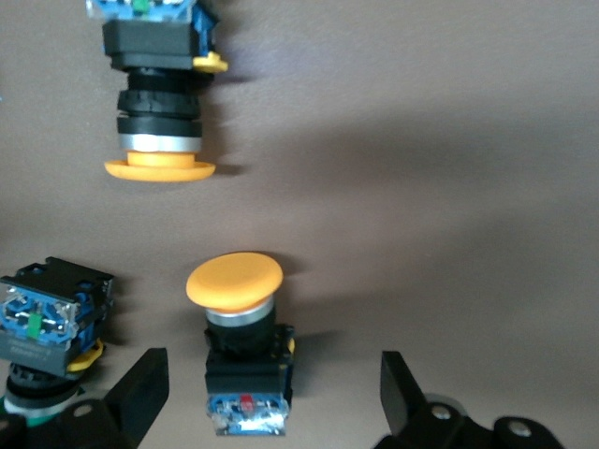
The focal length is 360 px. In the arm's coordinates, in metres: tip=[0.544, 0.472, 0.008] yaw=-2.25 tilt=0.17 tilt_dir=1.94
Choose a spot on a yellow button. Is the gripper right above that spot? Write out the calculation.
Yellow button: pixel (231, 282)
Spot straight below the gripper: (278, 357)
Gap right in the picture ≈ -0.014 m
Gap up in the picture ≈ 0.043 m
Picture right, in the arm's axes = (cos(yaw), sin(yaw)) = (cos(-2.25), sin(-2.25)) = (-0.628, -0.778)
Picture up, in the arm's axes = (-sin(yaw), cos(yaw)) = (0.778, -0.628)
Move = gap right × picture right + gap up × picture up = -0.014 × (-0.628, -0.778) + 0.043 × (0.778, -0.628) = (0.042, -0.016) m
Goal = tip + move = (0.544, 0.472) + (0.042, -0.016) = (0.586, 0.456) m
Distance to move = √(0.042² + (-0.016)²) = 0.045 m
Lined up (within 0.02 m)? 0.045 ≥ 0.02, so no
